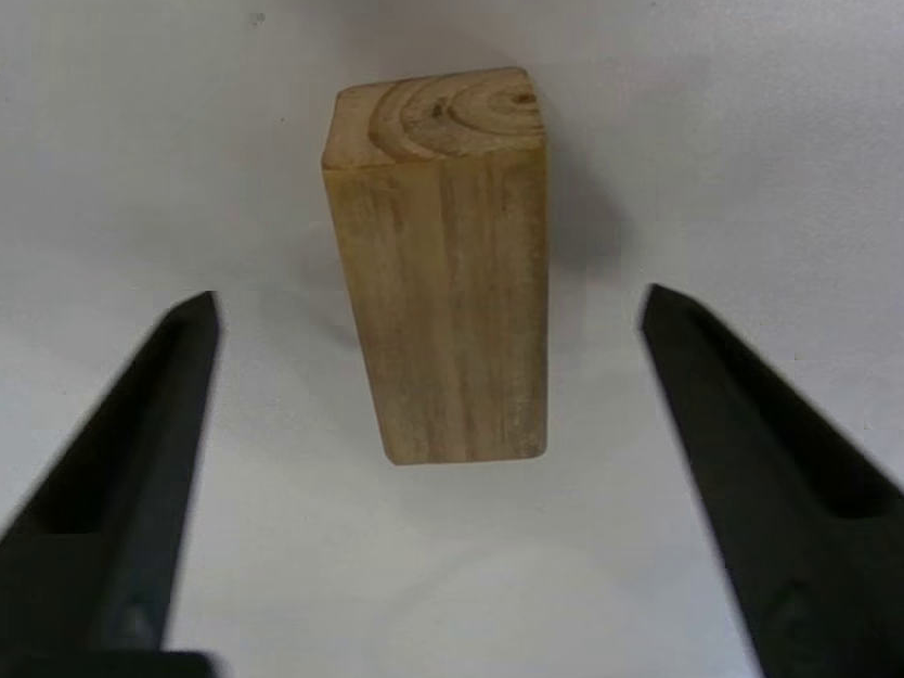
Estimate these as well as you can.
Prompt: Set the gripper width for one of the arched building blocks: how wide is it, in centimeters?
Response: Around 2.9 centimeters

Prompt: If you measured one of the arched building blocks with a tape, what would you get along its longest side, in centimeters?
Response: Around 6.5 centimeters

Prompt: How far is the arched building blocks from me, looking through this camera, in centimeters?
Response: Around 10.0 centimeters

